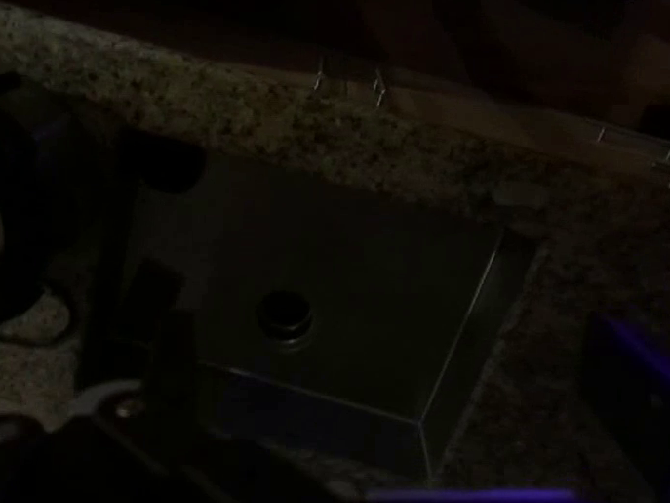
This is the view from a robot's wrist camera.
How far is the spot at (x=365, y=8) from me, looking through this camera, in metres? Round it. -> I'd say 1.47 m.
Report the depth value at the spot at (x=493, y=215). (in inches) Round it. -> Approximately 34 in.
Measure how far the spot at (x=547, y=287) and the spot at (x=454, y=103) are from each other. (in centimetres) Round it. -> About 28 cm apart.
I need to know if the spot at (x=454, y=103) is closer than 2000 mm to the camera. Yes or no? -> yes
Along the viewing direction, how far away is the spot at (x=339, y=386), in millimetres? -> Approximately 1116 mm.
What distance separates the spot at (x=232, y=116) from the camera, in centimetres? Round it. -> About 82 cm.
